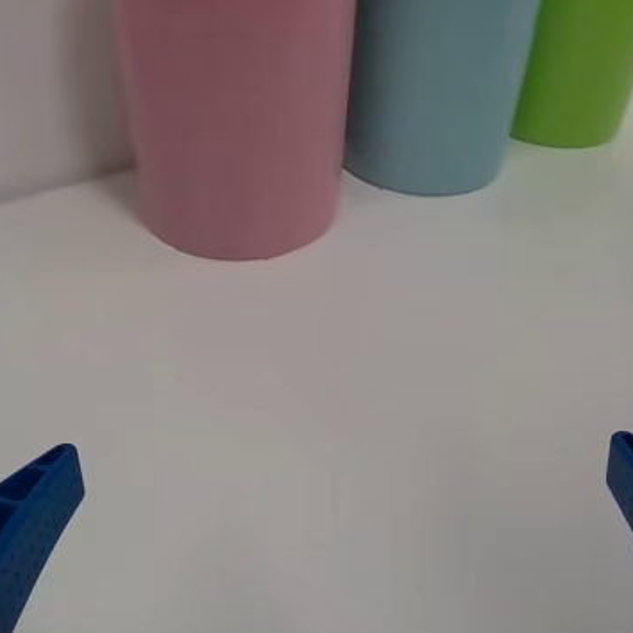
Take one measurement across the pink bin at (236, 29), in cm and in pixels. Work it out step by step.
Physical span ~ 14.2 cm
Opposite edges: (122, 64), (349, 64)
Apparent span = 349 - 122 = 227 px
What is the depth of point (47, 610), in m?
0.287
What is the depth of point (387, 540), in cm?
31.8
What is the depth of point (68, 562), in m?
0.306
